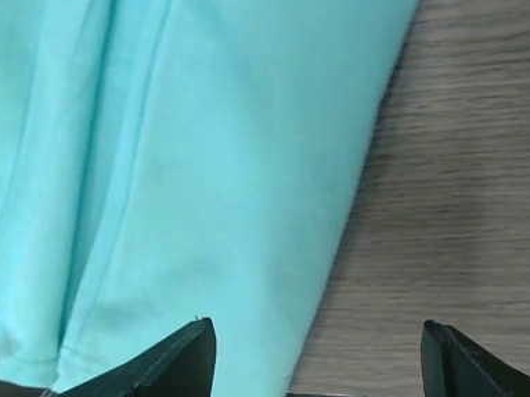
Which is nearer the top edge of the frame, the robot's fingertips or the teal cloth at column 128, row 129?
the teal cloth at column 128, row 129
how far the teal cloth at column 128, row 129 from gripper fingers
roughly 114mm
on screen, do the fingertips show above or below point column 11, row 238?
below
